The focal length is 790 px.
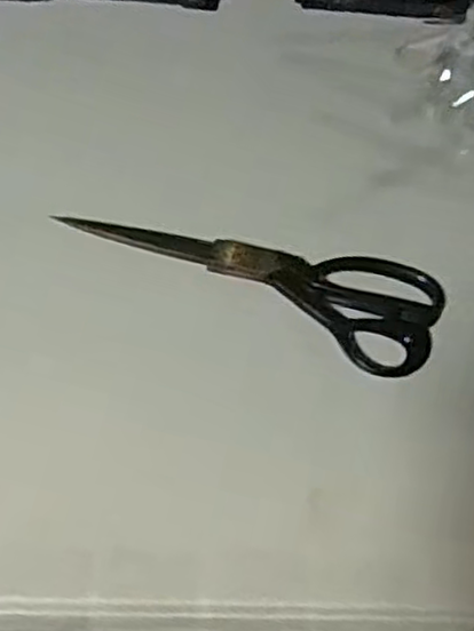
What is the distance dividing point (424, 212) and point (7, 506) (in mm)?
331

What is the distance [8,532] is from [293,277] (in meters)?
0.23

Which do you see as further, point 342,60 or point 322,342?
point 342,60

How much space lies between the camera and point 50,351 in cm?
49.4

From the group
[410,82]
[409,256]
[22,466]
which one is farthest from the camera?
[410,82]

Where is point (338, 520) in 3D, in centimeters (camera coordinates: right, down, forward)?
(5.3, 10.8, 42.6)

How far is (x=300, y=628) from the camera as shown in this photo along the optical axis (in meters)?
0.41

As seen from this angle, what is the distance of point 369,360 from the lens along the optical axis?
47.6 cm

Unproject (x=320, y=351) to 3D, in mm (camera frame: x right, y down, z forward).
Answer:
(49, 21, 474)

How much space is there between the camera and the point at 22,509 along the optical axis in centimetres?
46.9

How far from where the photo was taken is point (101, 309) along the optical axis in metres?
0.50

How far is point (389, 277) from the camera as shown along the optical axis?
1.677 ft

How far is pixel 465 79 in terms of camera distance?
62.1 cm

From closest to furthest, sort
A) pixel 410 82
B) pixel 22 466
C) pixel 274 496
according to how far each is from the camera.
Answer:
pixel 274 496 → pixel 22 466 → pixel 410 82

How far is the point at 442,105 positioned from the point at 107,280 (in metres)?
0.30

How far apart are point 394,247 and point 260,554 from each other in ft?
0.73

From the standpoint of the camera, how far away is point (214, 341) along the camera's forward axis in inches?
18.86

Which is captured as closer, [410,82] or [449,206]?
[449,206]

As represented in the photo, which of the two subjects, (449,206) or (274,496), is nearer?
(274,496)

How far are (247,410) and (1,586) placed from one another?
16.9cm

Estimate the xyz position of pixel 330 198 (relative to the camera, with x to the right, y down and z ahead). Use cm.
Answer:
(6.6, -8.3, 55.5)

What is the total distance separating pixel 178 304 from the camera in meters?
0.49
